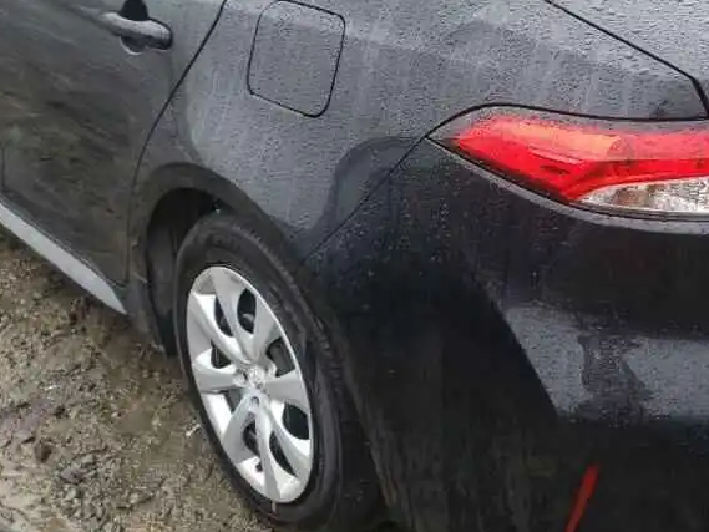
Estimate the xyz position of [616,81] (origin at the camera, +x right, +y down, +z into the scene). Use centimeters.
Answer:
(39, -27, 187)

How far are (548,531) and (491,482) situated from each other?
0.40 feet

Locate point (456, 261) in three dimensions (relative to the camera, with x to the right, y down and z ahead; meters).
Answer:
(0.16, -0.01, 2.06)

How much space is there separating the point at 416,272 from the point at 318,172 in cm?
27

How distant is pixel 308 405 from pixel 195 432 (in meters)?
0.76

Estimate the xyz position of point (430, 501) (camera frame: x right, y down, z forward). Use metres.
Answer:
(0.14, 0.41, 2.31)

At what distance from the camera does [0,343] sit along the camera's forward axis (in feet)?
12.0

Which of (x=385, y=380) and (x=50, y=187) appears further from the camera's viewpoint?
(x=50, y=187)

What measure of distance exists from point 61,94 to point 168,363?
81 cm

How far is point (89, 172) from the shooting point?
3050 millimetres

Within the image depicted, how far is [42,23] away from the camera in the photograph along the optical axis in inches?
121

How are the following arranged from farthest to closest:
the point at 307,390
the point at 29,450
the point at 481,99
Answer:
the point at 29,450 → the point at 307,390 → the point at 481,99

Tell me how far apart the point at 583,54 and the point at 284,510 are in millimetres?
1239

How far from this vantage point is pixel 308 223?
7.52 feet

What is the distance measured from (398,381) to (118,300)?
1.12 m

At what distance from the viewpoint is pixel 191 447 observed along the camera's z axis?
3152 millimetres

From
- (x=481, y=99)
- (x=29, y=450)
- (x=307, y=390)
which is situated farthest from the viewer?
(x=29, y=450)

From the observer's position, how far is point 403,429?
2.28 meters

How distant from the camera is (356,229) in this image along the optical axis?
2.21 meters

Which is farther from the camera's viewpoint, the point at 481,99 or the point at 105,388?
the point at 105,388

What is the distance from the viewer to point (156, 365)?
349 centimetres

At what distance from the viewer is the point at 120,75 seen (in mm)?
2795

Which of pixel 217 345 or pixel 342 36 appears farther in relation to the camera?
pixel 217 345
